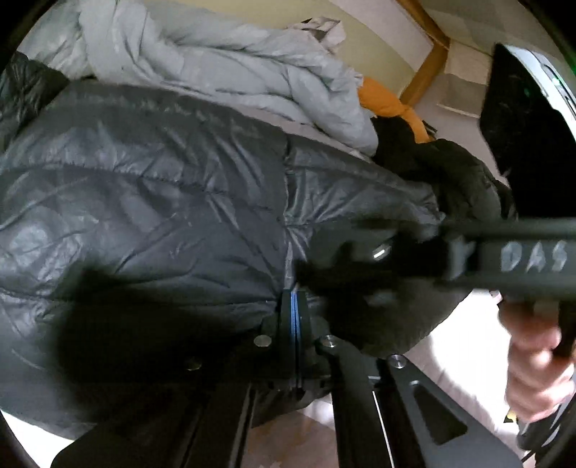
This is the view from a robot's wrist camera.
Operator: Which is further into the scene, the surface at [216, 55] or the surface at [300, 153]?
Robot: the surface at [216, 55]
Operator: am i right that the surface at [395, 107] is further from camera than the surface at [336, 183]
Yes or no?
Robot: yes
Operator: How far from the camera would you say the surface at [205, 82] is?
Robot: about 34.7 cm
Operator: Depth of the surface at [436, 155] from the viewer?
Robot: about 44.5 cm
